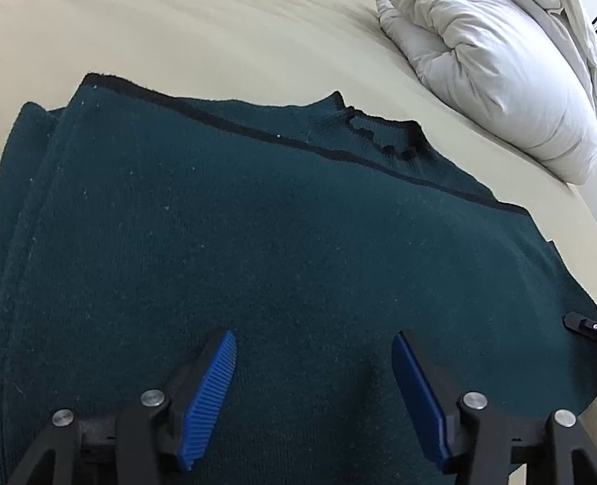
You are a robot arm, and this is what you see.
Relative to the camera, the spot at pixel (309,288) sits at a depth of 14.4cm.
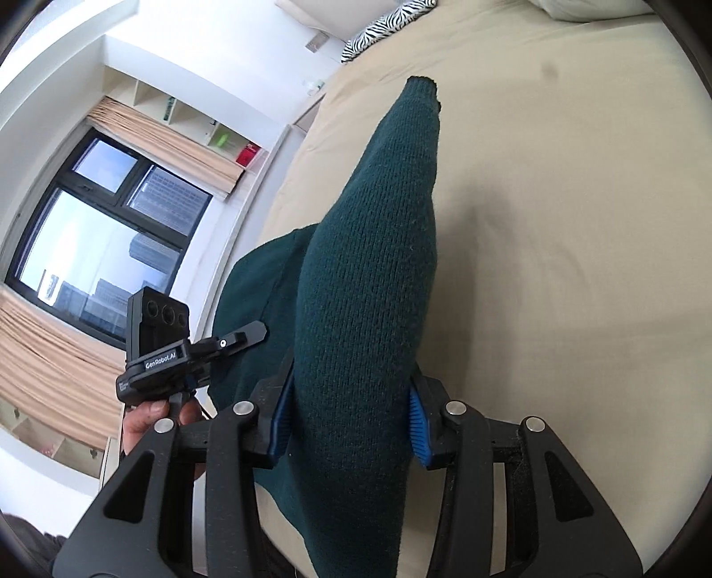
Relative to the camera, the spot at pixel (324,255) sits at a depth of 9.6cm.
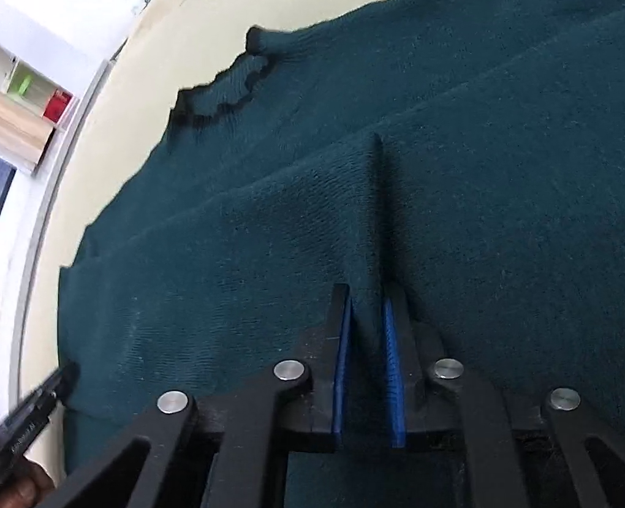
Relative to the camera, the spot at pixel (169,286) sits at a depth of 19.8cm.
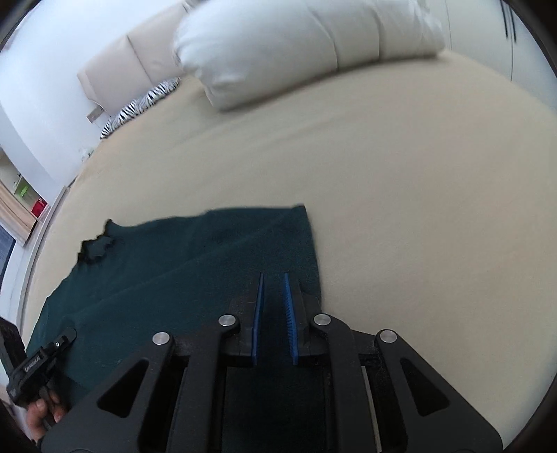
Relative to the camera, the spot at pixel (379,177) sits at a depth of 16.2cm.
